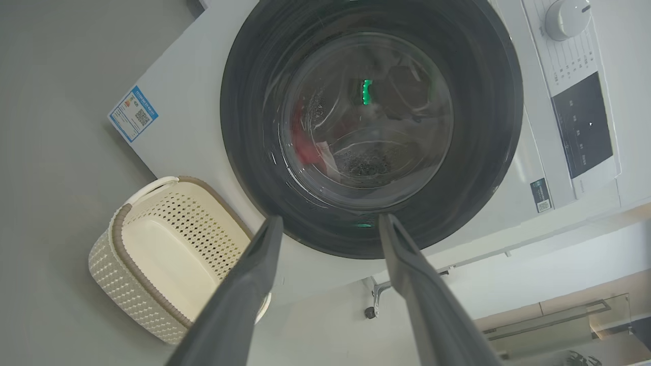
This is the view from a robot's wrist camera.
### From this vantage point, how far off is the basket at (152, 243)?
about 19.5 inches

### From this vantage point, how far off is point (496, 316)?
about 113.7 inches

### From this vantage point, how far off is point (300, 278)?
about 21.7 inches

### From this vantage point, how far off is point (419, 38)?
about 14.1 inches

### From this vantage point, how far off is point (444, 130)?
about 16.1 inches

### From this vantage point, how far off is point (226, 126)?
about 16.3 inches

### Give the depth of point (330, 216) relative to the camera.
about 20.2 inches

